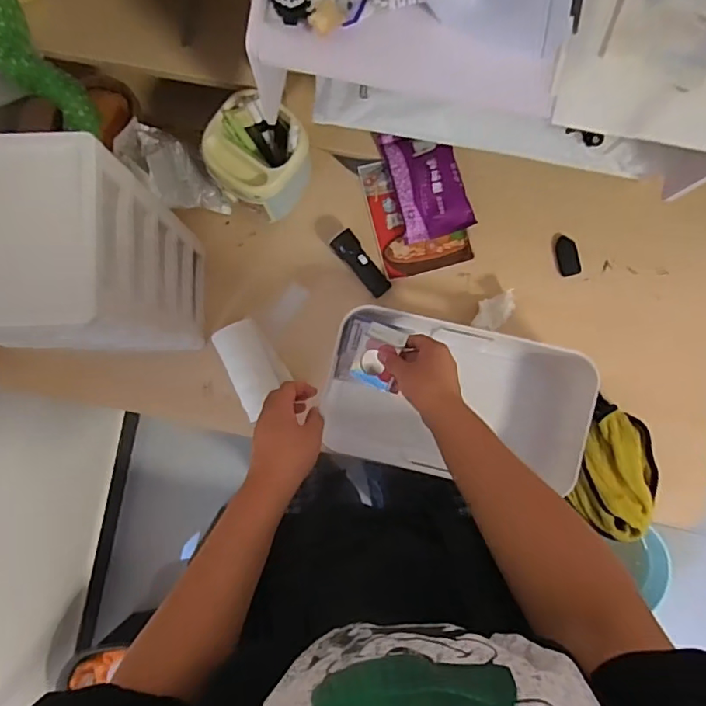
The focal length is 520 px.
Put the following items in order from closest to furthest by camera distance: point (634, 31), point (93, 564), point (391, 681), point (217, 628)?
1. point (391, 681)
2. point (217, 628)
3. point (634, 31)
4. point (93, 564)

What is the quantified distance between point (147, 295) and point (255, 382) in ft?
0.68

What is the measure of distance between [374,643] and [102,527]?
1169mm

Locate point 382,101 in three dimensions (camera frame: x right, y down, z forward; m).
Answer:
(0.027, -0.240, 0.517)

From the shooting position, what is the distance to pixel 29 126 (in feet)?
2.29

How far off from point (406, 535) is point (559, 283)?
420mm

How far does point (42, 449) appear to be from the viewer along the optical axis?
0.91 meters

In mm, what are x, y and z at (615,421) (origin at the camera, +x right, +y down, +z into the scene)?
(312, 83, 638)

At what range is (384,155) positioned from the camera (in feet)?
2.27

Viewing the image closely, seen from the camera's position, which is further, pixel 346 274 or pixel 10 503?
pixel 10 503

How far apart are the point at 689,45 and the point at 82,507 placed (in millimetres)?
1248

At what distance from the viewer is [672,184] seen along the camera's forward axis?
1.732ft

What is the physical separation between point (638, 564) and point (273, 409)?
115.6 cm

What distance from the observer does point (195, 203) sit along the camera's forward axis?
648 mm

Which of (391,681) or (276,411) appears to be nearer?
(391,681)

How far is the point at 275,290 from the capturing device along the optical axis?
693 millimetres

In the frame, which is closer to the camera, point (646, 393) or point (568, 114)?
point (568, 114)

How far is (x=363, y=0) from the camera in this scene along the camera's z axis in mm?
410

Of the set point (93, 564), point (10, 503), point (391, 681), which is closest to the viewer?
point (391, 681)

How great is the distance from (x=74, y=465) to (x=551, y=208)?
3.283 feet

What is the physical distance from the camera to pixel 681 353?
0.71 metres

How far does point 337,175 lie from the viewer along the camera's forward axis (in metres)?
0.70

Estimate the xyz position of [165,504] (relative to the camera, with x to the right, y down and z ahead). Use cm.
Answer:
(-52.0, 42.0, 138.6)
